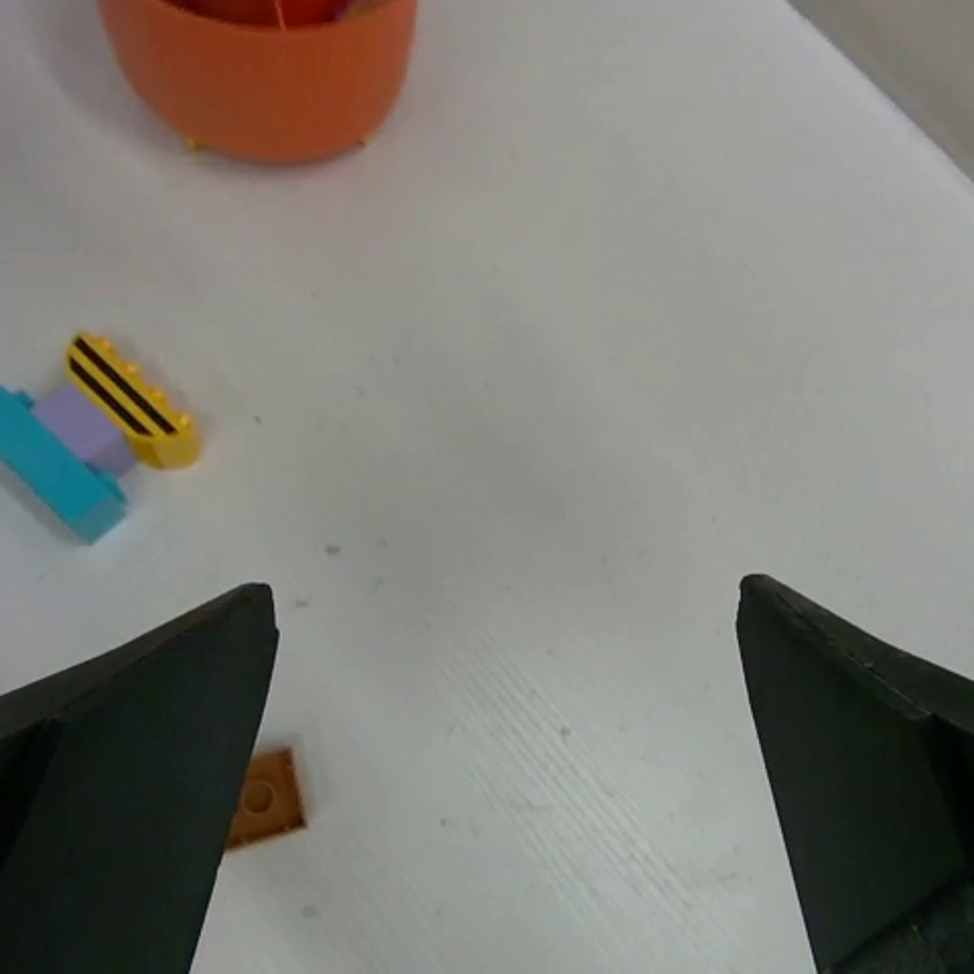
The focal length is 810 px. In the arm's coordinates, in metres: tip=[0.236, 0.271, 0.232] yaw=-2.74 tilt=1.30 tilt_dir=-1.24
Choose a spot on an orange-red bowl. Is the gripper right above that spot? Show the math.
Orange-red bowl: at (266, 92)
Where the gripper would land: (400, 736)
Offset right in the image ≈ -0.083 m
Offset up in the image ≈ 0.262 m
Image right, in the arm's axes = (cos(yaw), sin(yaw)) = (cos(-2.74), sin(-2.74)) = (-0.920, -0.391)
Image up, in the arm's axes = (-sin(yaw), cos(yaw)) = (0.391, -0.920)
Move = offset right * image right + offset up * image up = -0.083 * (-0.920, -0.391) + 0.262 * (0.391, -0.920) = (0.179, -0.209) m
Target = tip + move = (0.236, 0.271) + (0.179, -0.209) = (0.415, 0.062) m
Distance to move = sqrt(0.179^2 + (-0.209)^2) = 0.275 m
Lined up (within 0.02 m)? 0.275 >= 0.02, so no
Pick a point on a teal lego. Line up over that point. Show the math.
Teal lego: at (80, 496)
Where the gripper would land: (400, 736)
Offset right in the image ≈ -0.131 m
Offset up in the image ≈ 0.081 m
Image right, in the arm's axes = (cos(yaw), sin(yaw)) = (cos(-2.74), sin(-2.74)) = (-0.920, -0.391)
Image up, in the arm's axes = (-sin(yaw), cos(yaw)) = (0.391, -0.920)
Move = offset right * image right + offset up * image up = -0.131 * (-0.920, -0.391) + 0.081 * (0.391, -0.920) = (0.152, -0.023) m
Target = tip + move = (0.236, 0.271) + (0.152, -0.023) = (0.388, 0.248) m
Distance to move = sqrt(0.152^2 + (-0.023)^2) = 0.154 m
Lined up before moving (within 0.02 m)? 0.154 >= 0.02, so no
